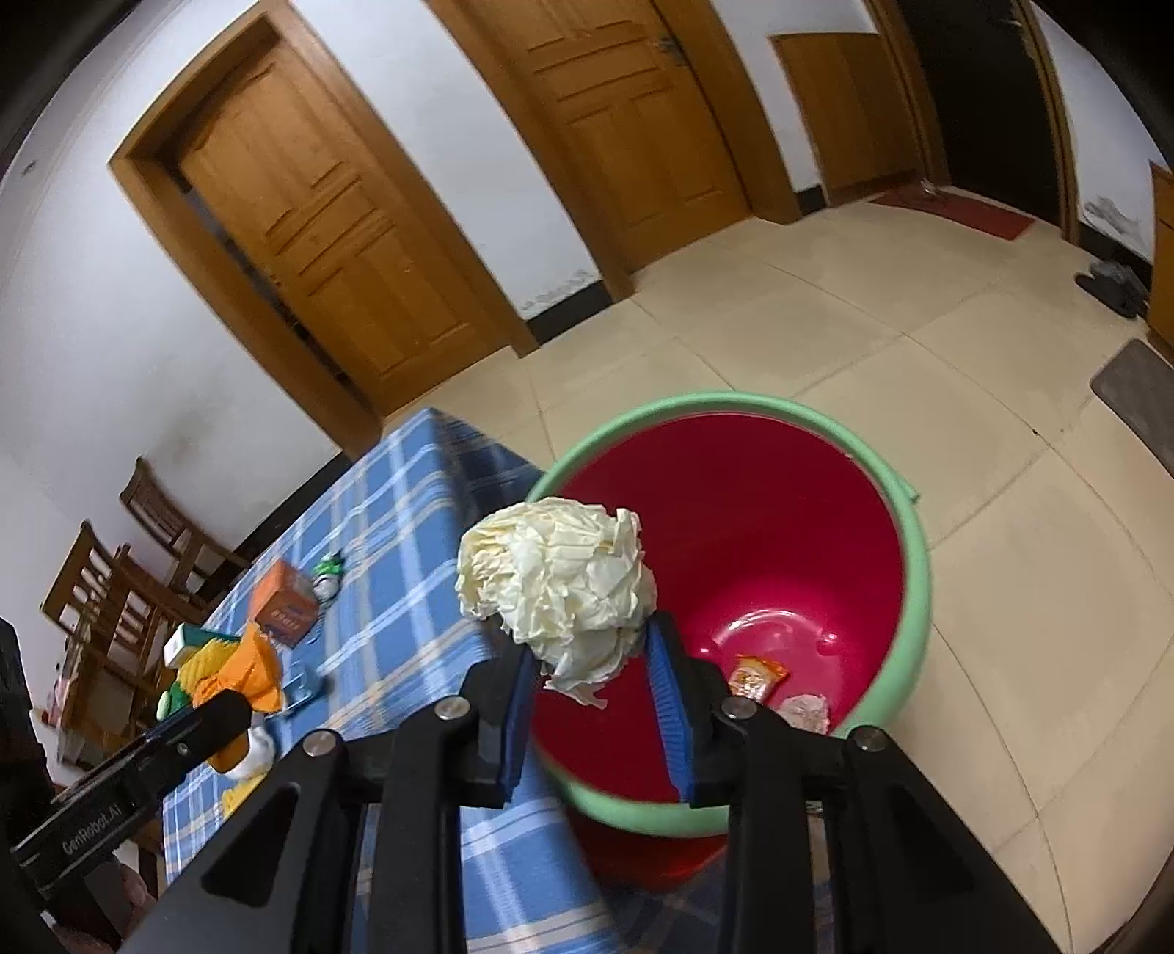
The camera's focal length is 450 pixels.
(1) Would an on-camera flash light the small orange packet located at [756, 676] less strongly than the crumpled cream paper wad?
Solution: yes
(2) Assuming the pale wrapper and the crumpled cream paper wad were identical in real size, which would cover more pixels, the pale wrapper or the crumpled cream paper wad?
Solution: the crumpled cream paper wad
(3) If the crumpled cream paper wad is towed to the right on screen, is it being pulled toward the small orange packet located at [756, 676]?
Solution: yes
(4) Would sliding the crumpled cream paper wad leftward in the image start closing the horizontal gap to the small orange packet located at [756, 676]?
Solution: no
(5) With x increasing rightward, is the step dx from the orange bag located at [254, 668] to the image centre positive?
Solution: yes
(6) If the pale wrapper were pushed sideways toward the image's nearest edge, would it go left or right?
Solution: right
